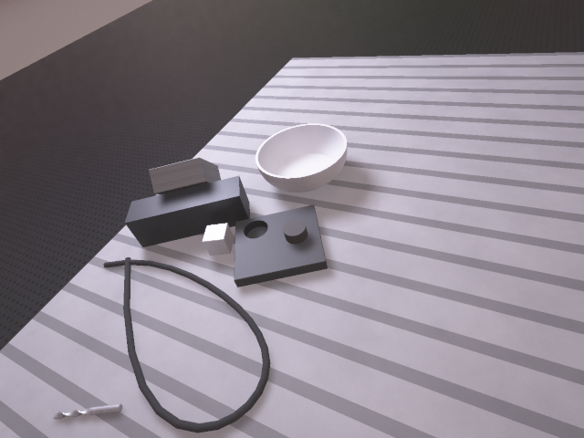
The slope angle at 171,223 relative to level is 90 deg.
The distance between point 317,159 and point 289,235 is 15.9 cm.
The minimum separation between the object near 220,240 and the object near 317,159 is 7.5 cm.
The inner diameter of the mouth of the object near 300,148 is 11.1 cm.
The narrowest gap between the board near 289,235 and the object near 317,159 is 2.2 cm.
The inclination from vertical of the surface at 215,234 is 89 deg.
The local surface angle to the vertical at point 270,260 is 90 deg.
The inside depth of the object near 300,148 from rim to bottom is 3.6 cm.
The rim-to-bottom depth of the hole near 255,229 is 1.1 cm.
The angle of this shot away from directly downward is 47 deg.
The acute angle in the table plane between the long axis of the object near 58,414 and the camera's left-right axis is 2 deg.
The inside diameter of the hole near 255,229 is 2.9 cm.
